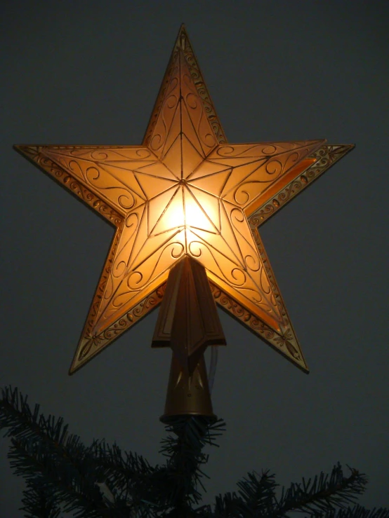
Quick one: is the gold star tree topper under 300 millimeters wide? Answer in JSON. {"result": true}
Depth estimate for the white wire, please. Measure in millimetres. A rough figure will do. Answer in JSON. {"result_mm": 567}
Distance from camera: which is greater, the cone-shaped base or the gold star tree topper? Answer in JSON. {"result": "gold star tree topper"}
